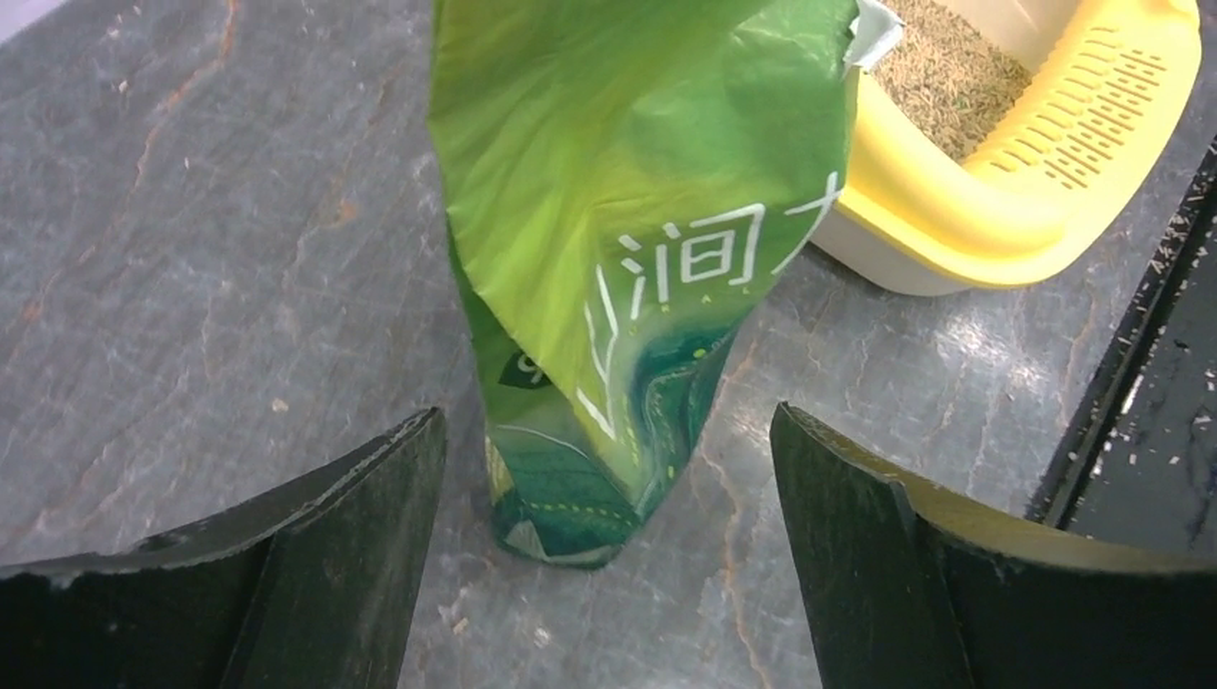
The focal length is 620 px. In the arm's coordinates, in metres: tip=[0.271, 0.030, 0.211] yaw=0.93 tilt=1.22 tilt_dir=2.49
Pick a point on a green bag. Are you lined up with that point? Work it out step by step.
Green bag: at (640, 121)
Spot straight below the gripper: (610, 442)
Offset right in the picture ≈ 0.007 m
Offset up in the picture ≈ 0.068 m
Picture right, in the arm's axes = (cos(yaw), sin(yaw)) = (cos(0.93), sin(0.93)) = (0.598, 0.802)
Picture up, in the arm's axes = (-sin(yaw), cos(yaw)) = (-0.802, 0.598)
Move = offset right × picture right + offset up × picture up = 0.007 × (0.598, 0.802) + 0.068 × (-0.802, 0.598) = (-0.050, 0.046) m
New position = tip + move = (0.271, 0.030) + (-0.050, 0.046) = (0.221, 0.076) m
Distance to move = √((-0.050)² + 0.046²) = 0.068 m
Lined up (within 0.02 m)? 0.068 ≥ 0.02, so no
